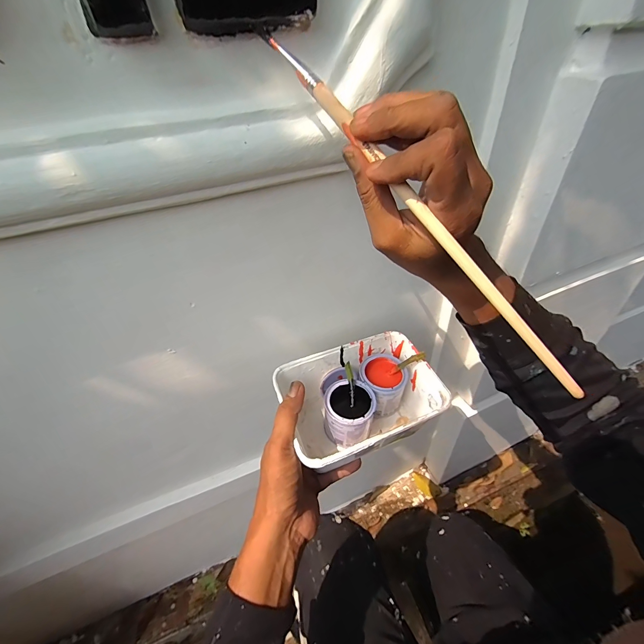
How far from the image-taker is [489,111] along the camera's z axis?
0.357m

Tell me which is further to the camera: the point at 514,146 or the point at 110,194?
the point at 514,146

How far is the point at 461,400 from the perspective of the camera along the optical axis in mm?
720

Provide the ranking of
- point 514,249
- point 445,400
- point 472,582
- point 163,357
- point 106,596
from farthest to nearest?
1. point 106,596
2. point 472,582
3. point 514,249
4. point 163,357
5. point 445,400

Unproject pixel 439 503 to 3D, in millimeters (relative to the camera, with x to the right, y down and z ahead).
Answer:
(321, 499, 894)

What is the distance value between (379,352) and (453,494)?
28.45 inches

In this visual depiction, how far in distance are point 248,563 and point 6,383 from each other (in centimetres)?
32.5

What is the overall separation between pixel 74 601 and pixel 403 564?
29.22 inches

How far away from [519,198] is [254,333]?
15.63 inches

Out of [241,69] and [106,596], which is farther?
[106,596]

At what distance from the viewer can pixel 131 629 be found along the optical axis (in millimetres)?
753

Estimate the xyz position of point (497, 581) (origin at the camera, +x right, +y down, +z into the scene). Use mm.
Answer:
(279, 413, 519)

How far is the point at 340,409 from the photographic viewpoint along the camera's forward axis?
1.225 feet

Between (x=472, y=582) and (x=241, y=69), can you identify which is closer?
(x=241, y=69)

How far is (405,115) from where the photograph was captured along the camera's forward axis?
18.4cm

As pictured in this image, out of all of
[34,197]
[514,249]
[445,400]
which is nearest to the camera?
[34,197]

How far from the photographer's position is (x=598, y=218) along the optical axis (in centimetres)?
46.0

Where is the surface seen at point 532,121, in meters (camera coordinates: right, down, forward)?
(0.252, -0.240, 0.390)

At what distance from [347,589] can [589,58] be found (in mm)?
670

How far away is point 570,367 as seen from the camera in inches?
11.47

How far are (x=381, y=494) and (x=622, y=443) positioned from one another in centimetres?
77.2

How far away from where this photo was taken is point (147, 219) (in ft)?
0.952

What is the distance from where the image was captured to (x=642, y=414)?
0.274 m
